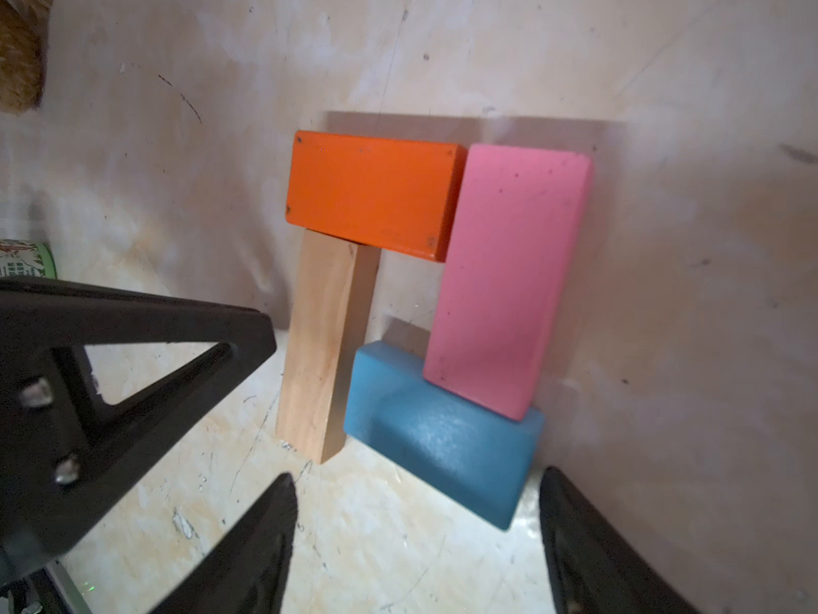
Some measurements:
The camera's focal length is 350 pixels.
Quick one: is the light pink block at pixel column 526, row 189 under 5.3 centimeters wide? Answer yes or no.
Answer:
yes
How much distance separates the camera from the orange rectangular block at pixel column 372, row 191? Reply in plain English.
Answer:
It's roughly 10.1 centimeters from the lens.
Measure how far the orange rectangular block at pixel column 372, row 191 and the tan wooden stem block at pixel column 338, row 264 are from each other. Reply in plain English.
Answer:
Roughly 2.5 centimeters.
